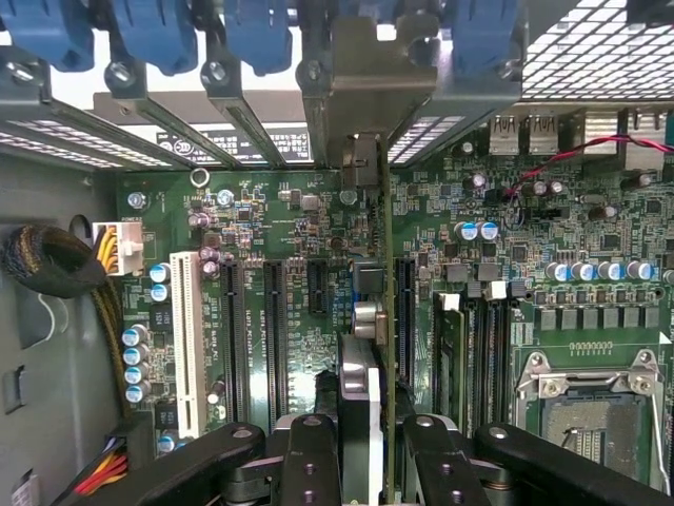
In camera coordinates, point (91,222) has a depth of 19 cm.
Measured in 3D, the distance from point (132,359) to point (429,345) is 14 cm.
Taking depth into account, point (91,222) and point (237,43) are 14 cm apart.
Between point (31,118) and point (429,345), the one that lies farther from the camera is point (429,345).
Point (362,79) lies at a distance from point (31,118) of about 8 cm.
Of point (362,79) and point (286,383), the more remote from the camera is point (286,383).
